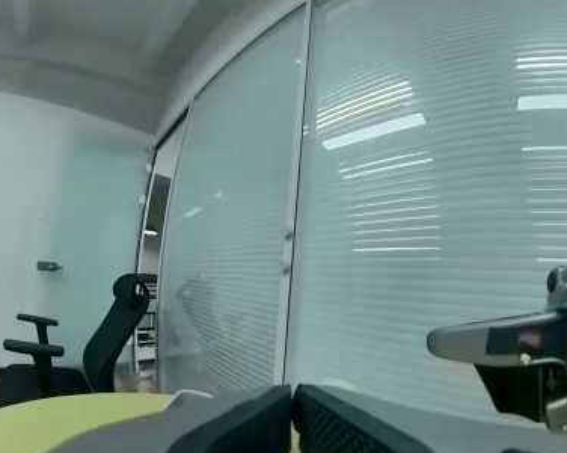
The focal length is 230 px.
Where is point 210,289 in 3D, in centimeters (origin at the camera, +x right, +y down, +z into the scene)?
(-28.3, 23.2, 82.4)

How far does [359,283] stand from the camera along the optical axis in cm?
46.9

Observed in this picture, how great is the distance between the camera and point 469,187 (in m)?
0.364

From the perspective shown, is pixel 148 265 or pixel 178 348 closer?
pixel 178 348

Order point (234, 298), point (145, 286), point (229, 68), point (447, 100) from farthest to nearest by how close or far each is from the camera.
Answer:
point (229, 68), point (145, 286), point (234, 298), point (447, 100)

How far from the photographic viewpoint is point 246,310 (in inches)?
25.98

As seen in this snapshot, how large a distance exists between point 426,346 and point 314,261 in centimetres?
31.8

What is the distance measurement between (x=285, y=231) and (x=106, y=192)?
1.848m

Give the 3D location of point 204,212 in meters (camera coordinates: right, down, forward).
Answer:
(-0.344, -0.069, 0.982)

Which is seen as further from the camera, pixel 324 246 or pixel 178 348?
pixel 178 348

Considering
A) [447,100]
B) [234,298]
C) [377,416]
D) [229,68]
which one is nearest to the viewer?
[377,416]

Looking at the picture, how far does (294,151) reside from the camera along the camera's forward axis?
672mm

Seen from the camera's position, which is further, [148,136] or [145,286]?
[148,136]

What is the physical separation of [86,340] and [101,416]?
163.0 centimetres

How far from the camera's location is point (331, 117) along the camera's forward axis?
0.632 m

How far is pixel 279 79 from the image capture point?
0.845 m

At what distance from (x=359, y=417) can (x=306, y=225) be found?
0.546m

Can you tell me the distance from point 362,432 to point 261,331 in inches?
23.73

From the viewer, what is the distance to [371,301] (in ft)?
1.443

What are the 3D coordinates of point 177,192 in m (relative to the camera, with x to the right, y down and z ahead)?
(-0.608, -0.210, 1.272)

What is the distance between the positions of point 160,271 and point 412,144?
1.325m

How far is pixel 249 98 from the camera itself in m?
0.960

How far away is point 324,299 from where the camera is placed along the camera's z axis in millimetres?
514
